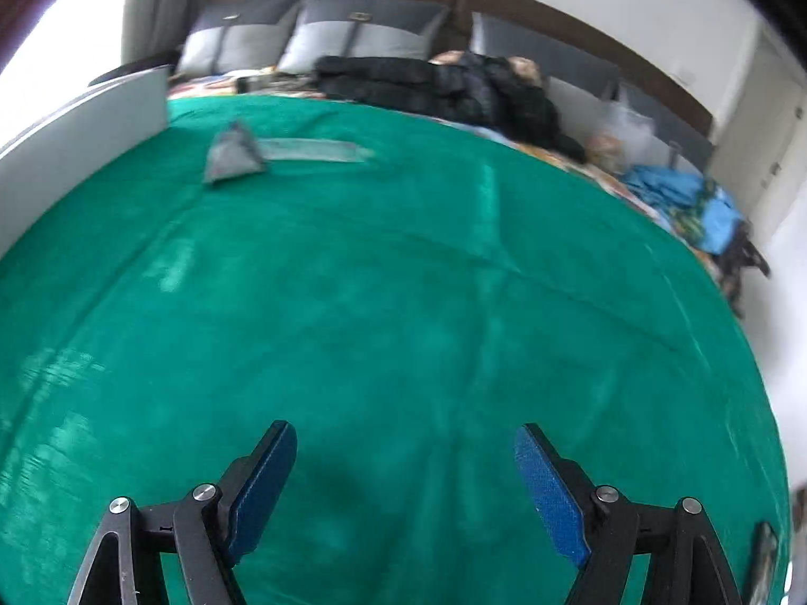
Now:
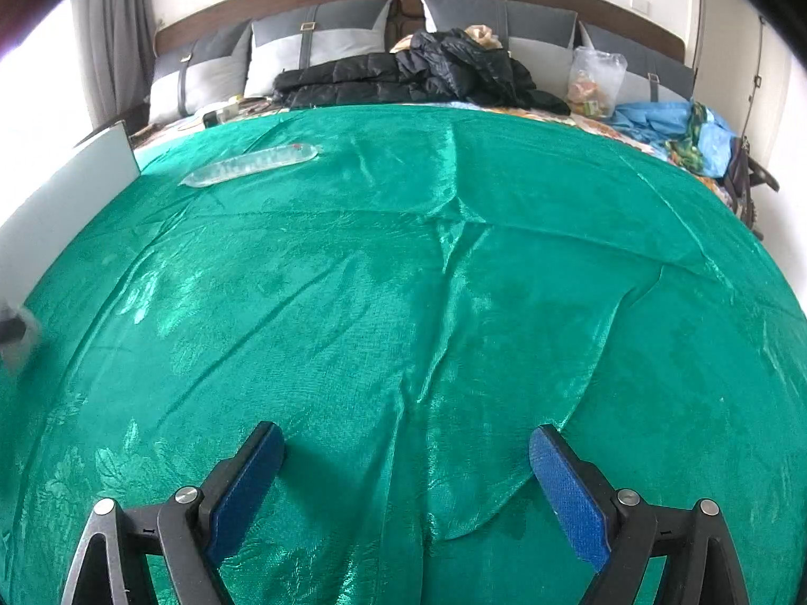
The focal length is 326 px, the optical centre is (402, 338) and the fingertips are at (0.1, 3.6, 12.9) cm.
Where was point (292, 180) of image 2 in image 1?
[339, 179]
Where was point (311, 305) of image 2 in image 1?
[361, 320]
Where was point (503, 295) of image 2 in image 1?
[528, 344]
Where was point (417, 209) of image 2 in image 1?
[459, 244]
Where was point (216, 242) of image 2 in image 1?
[261, 227]
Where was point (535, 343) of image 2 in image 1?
[550, 391]
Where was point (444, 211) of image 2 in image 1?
[484, 252]
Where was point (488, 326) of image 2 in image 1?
[515, 370]
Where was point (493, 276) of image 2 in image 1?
[521, 325]
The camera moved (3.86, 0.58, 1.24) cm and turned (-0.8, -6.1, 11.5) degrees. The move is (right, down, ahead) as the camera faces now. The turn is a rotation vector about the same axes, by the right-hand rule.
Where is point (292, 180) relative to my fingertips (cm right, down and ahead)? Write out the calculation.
Same point in image 1: (339, 179)
Lens distortion: too large to triangulate
Estimated depth ≈ 23.6 cm
Right of the camera ≈ -9.1 cm
Down from the camera ≈ -13.1 cm
From the fingertips = (right, down, depth) - fingertips = (-9.1, -13.1, 23.6) - (0.1, 3.6, 12.9) = (-9.2, -16.7, 10.7) cm
Would closing now pinch that exact spot? no
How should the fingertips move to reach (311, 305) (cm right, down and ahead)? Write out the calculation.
Same point in image 1: (361, 320)
Lens distortion: small
With the camera's turn undone = (361, 320) rotated by (0.8, 6.1, -11.5) degrees = (392, 321)
Shift in x = 392 - 311 = 81 px
Pixels from centre = 392 - 402 = -10 px
Depth = (focal length × move right - pixels from centre × move ahead) / shift = (326 × 3.86 - (-10) × 1.24) / 81 = (1258.36 - (-12.4)) / 81 = 1270.76 / 81 = 15.7 cm
Right of the camera = (x - centre x) × depth / focal length = (311 - 402) × 15.7 / 326 = -4.4 cm
Down from the camera = (y - centre y) × depth / focal length = (305 - 338) × 15.7 / 326 = -1.6 cm
From the fingertips = (right, down, depth) - fingertips = (-4.4, -1.6, 15.7) - (0.1, 3.6, 12.9) = (-4.5, -5.2, 2.8) cm
Would closing now pinch that exact spot? no
